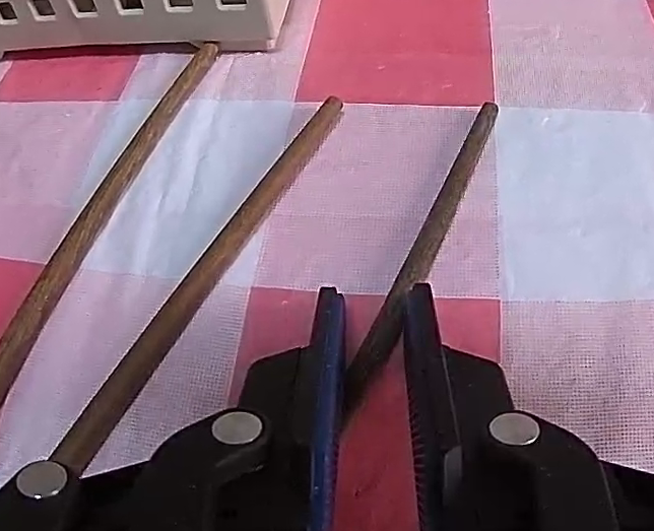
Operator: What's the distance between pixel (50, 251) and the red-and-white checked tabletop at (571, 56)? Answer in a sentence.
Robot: The vector from pixel (50, 251) to the red-and-white checked tabletop at (571, 56) has a length of 15.8 cm.
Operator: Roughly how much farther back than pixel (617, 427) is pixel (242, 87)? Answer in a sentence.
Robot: Seen from the camera, pixel (242, 87) lies further off than pixel (617, 427) by about 6.1 cm.
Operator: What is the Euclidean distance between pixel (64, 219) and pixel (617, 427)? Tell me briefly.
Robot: As the crow flies, pixel (64, 219) to pixel (617, 427) is 14.5 cm.
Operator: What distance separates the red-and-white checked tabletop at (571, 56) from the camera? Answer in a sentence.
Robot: From the viewpoint of this photo, the red-and-white checked tabletop at (571, 56) is 16.9 cm away.
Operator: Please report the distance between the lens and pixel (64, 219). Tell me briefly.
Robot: The depth of pixel (64, 219) is 16.1 cm.
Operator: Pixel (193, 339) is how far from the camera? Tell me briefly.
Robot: The image puts pixel (193, 339) at a depth of 13.9 cm.
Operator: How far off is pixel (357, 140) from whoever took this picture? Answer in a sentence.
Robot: Relative to the camera, pixel (357, 140) sits at a depth of 16.2 cm.
